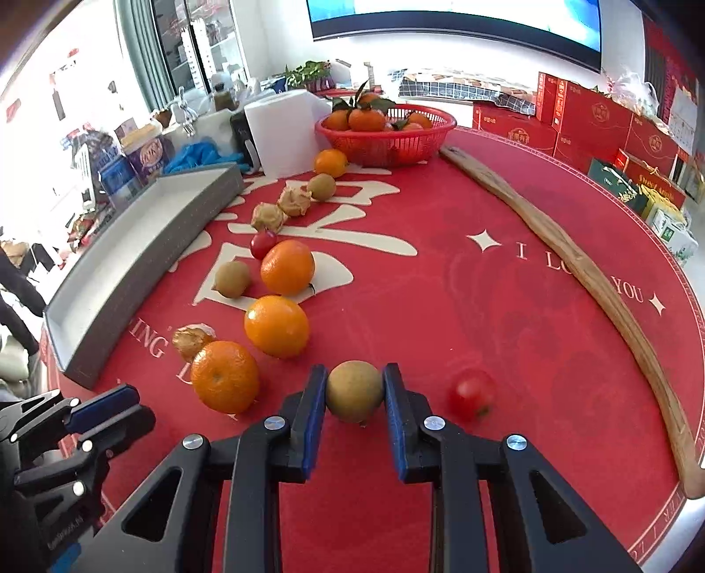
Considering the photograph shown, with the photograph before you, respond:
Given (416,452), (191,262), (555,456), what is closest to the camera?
(416,452)

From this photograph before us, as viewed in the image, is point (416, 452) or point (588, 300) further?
point (588, 300)

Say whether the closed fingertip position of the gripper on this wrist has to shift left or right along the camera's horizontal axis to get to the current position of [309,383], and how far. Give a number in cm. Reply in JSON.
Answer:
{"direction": "left", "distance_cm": 1.9}

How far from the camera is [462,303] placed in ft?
0.53

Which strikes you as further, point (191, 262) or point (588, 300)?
point (191, 262)

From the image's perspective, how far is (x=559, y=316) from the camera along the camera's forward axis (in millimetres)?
144

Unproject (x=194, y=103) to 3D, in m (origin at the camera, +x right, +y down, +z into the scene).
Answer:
(-0.240, -0.296, 0.271)

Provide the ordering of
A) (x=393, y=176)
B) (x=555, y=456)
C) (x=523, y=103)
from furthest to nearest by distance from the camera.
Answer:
(x=523, y=103) → (x=393, y=176) → (x=555, y=456)

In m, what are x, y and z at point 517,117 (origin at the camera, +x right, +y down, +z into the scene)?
(0.792, -0.901, 0.928)

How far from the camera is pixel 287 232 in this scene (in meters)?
0.23

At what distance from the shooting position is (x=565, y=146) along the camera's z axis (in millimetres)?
838

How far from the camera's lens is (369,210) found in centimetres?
23.0

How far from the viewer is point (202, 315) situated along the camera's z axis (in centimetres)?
18.0

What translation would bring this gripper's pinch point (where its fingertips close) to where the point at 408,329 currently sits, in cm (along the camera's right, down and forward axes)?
(3.0, -2.0, 2.5)

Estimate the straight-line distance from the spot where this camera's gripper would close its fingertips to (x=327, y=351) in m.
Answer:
0.03

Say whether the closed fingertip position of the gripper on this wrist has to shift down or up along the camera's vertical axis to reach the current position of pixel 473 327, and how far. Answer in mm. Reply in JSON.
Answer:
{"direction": "up", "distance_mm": 21}

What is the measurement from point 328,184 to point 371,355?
16.7 centimetres

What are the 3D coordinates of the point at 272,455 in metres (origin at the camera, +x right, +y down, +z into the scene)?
(-0.024, 0.044, 0.066)

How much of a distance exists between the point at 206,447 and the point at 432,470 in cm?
6.6

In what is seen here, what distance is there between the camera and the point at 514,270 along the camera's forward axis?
171 mm

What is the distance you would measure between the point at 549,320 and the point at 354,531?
164mm

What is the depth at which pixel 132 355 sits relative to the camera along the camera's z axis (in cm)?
16.4

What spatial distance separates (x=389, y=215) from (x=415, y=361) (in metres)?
0.13

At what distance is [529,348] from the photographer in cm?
13.5

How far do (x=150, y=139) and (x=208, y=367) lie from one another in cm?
42.3

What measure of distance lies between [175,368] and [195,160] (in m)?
0.33

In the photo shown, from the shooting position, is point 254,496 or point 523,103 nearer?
point 254,496
